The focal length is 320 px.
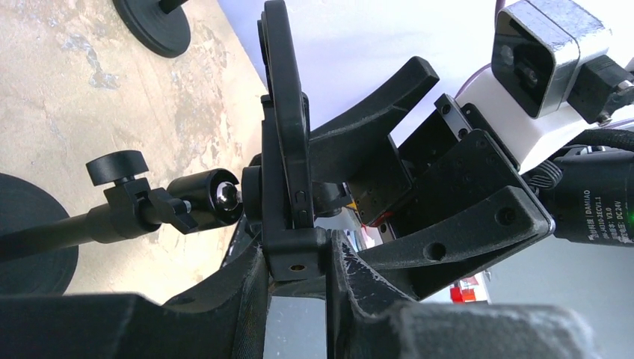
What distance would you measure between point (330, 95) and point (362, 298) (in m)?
0.72

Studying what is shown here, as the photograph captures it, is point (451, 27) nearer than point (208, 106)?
No

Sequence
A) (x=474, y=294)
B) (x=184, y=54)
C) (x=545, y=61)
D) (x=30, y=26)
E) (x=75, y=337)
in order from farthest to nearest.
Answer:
(x=474, y=294) > (x=184, y=54) > (x=30, y=26) > (x=545, y=61) > (x=75, y=337)

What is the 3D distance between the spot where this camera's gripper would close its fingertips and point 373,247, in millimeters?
33

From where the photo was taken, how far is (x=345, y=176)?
0.756ft

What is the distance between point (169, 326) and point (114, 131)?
0.35 m

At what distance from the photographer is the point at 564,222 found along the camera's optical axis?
18.9 centimetres

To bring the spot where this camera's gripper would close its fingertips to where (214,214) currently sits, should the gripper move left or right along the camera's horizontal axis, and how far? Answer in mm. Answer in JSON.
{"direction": "left", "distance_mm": 47}

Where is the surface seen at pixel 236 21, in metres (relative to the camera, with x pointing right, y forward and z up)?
(-0.176, 0.659, 0.333)

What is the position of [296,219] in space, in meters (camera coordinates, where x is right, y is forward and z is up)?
(-0.009, 0.120, -0.014)

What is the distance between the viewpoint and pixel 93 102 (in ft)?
1.03

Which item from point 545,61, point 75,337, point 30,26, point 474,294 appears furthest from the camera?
point 474,294

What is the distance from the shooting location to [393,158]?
0.21 m

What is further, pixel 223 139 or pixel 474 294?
pixel 474 294

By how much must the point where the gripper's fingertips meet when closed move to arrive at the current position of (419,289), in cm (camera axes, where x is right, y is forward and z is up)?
(6.0, 2.5, -3.3)

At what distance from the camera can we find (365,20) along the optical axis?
2.097 feet

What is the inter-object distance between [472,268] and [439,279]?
0.063ft

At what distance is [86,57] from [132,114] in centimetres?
6.6

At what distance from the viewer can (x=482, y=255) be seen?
146mm

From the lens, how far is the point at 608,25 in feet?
0.40

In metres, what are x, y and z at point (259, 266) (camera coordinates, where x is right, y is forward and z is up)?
(-0.020, 0.103, -0.027)

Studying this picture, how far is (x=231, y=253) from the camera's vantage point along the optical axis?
0.45 m

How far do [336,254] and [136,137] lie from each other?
1.065ft

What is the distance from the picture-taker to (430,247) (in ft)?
0.48

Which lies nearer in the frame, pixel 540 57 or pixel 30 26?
pixel 540 57

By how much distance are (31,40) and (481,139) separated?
36.4cm

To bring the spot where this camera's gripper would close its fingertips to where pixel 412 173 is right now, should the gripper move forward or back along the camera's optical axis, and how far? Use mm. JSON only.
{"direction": "forward", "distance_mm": 57}
